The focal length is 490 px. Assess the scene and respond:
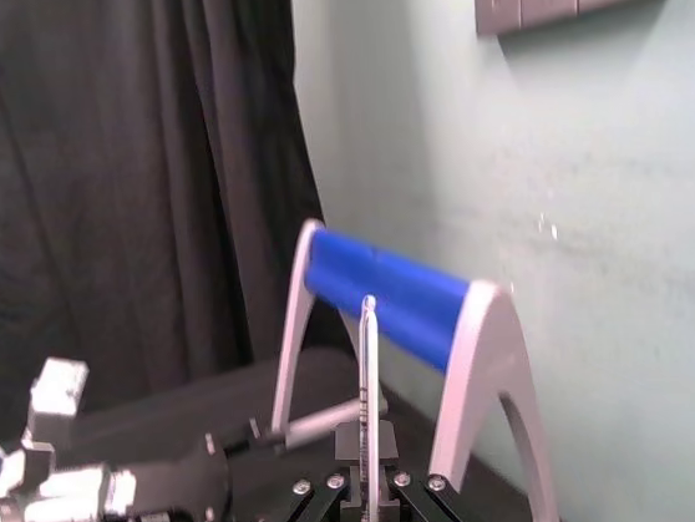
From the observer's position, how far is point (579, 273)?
0.707 meters

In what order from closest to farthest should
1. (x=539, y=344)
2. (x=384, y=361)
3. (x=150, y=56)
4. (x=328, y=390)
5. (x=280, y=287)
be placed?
(x=328, y=390) → (x=539, y=344) → (x=280, y=287) → (x=150, y=56) → (x=384, y=361)

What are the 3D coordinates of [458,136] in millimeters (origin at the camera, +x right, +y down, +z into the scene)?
(196, -220, 869)

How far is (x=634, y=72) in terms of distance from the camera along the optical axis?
22.71 inches

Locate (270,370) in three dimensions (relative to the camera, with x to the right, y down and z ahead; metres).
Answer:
(-0.125, 0.179, 0.797)

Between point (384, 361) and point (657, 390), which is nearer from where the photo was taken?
point (657, 390)

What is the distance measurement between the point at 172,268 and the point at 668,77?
96.2 centimetres

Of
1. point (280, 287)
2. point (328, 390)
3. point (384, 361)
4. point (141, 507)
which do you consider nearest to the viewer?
point (141, 507)

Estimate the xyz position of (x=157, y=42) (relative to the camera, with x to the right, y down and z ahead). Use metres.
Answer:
(-0.380, -0.437, 0.965)

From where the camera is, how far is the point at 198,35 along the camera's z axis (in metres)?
0.889

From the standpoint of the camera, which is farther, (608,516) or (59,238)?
(59,238)

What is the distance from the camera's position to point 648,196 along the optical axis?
596 millimetres

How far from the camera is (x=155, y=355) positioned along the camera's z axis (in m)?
1.155

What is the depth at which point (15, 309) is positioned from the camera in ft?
3.835

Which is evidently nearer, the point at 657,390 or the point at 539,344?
the point at 657,390

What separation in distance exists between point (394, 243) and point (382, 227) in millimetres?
52

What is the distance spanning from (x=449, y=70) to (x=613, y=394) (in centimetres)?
58.0

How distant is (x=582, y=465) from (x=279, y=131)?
2.667ft

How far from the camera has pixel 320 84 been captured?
1283mm

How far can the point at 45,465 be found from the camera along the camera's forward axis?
0.327 m

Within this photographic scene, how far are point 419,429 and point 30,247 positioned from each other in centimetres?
101.6

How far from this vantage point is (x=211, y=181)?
102.6 cm

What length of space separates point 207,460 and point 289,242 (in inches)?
25.70
